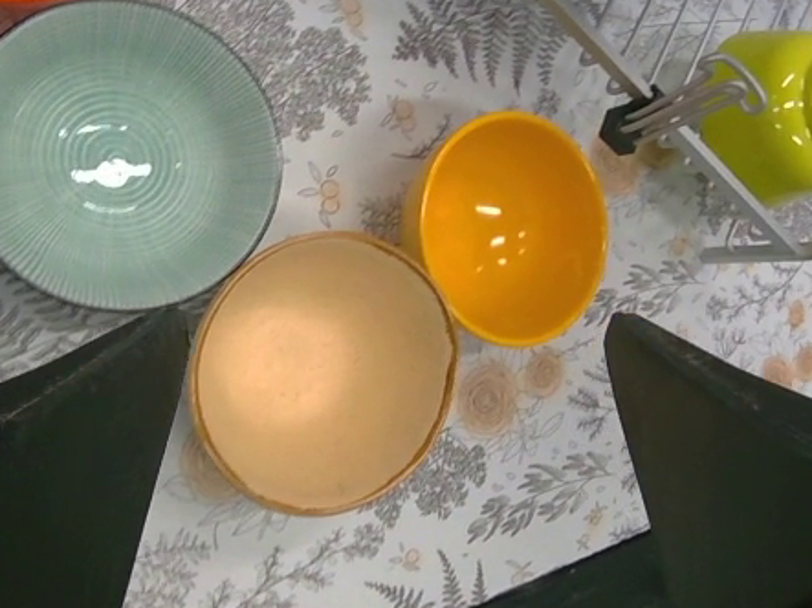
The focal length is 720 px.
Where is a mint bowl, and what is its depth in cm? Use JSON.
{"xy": [114, 151], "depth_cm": 28.9}
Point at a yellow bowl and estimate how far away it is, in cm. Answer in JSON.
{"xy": [512, 228], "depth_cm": 37.9}
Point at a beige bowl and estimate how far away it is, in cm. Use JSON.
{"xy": [327, 370], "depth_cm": 33.7}
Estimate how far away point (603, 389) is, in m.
0.44
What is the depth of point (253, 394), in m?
0.32
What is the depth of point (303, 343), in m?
0.33
